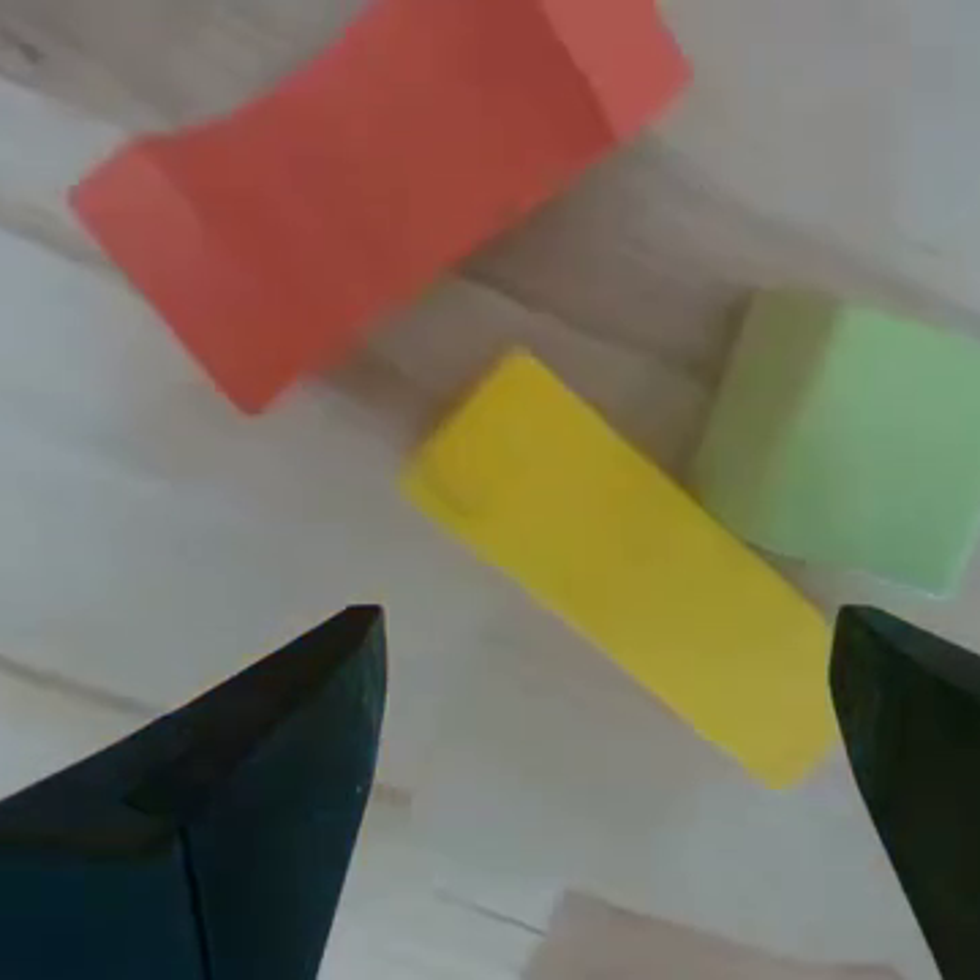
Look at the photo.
Q: Zoomed in at the top of this image and scrolling down, which of the yellow block @ <630, 567> or the red block @ <368, 178> comes into view first?
A: the red block
Q: A graduated filter darkens the photo progressively toward its bottom edge. Which of the red block @ <368, 178> or the light green block @ <869, 442> gets darkened more?
A: the light green block
Q: If the gripper drifted off the light green block @ <869, 442> and ended up over the red block @ <368, 178>, which way did it drift, right or left?
A: left
Q: To make the light green block @ <869, 442>'s bounding box enclose the yellow block @ <630, 567> as well, do you extend it on the right or left side?
A: left
Q: If a sideways scanning beam hits the red block @ <368, 178> after the yellow block @ <630, 567>, is it travelling toward the right or left?
A: left
